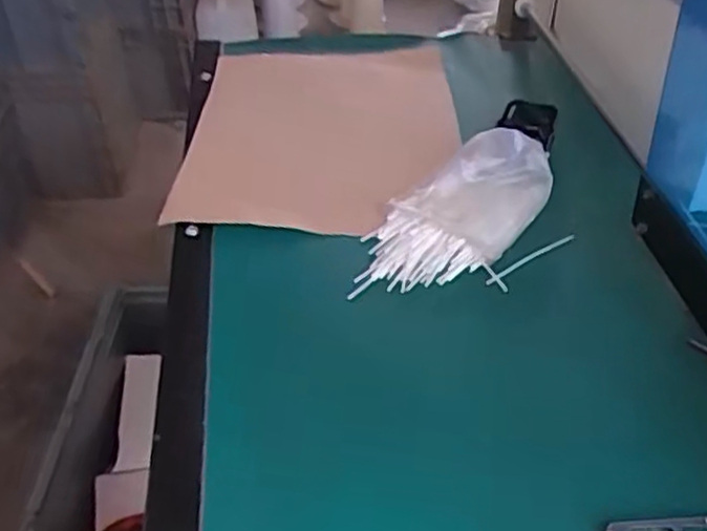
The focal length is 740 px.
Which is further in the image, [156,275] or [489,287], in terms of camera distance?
[156,275]

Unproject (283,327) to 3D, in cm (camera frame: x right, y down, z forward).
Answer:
(-5.0, 4.8, 57.0)

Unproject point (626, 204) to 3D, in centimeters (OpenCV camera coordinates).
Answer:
(22.9, -5.2, 59.7)

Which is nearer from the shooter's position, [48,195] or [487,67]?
[487,67]

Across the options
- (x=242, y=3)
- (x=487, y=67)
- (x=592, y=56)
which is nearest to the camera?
(x=592, y=56)

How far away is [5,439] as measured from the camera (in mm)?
1465

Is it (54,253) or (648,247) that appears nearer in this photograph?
(648,247)

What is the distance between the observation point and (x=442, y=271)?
55.9 centimetres

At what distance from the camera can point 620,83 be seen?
0.695 m

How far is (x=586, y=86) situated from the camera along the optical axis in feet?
2.400

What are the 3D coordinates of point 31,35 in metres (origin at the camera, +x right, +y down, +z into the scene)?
(-0.707, -0.511, 1.807)

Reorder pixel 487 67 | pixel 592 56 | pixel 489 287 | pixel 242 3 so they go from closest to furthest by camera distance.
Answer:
pixel 489 287 → pixel 592 56 → pixel 487 67 → pixel 242 3

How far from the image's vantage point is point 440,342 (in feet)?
1.787

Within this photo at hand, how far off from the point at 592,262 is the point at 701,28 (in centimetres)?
20.2

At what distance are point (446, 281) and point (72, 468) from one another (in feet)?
2.508

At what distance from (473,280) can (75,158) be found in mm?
1626

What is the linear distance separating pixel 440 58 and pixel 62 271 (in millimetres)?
1286

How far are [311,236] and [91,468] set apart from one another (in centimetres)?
72.1

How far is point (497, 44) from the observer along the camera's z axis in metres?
0.916

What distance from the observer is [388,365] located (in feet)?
1.810

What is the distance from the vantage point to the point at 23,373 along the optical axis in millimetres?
1572

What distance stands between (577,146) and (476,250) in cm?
19.6

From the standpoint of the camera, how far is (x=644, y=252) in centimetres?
56.5
